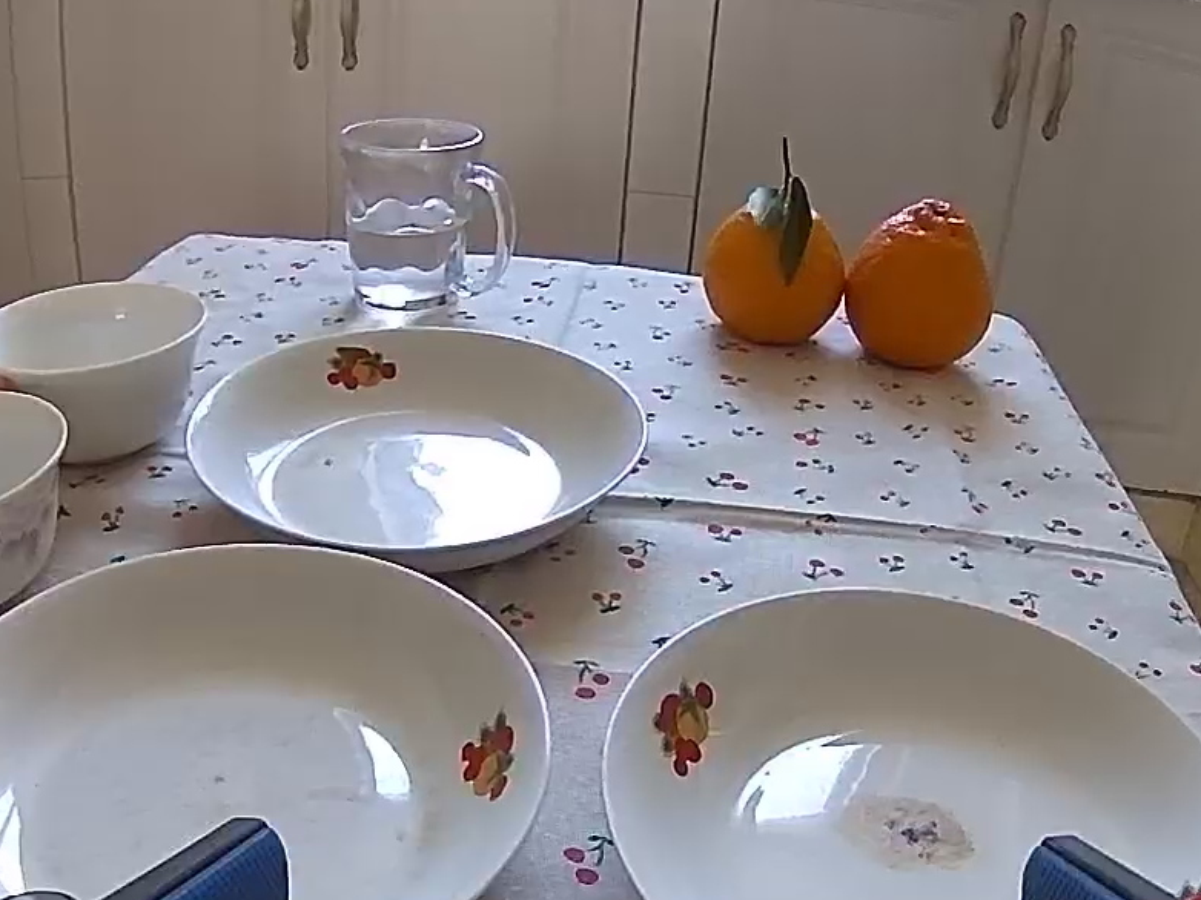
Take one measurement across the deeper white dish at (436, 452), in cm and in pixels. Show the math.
Actual span: about 17.8 cm
Edges: (187, 431), (634, 465)
Span in the image = sqrt((634 - 187)^2 + (465 - 431)^2) = 448 px
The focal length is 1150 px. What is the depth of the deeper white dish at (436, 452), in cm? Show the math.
Depth = focal length * actual span / span in the image = 1150 * 17.8 / 448 = 45.7 cm
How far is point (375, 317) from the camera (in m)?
0.61
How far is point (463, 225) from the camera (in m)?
0.61
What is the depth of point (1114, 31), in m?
1.17
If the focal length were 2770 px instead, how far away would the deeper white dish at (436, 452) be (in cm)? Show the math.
Depth = focal length * actual span / span in the image = 2770 * 17.8 / 448 = 110.1 cm
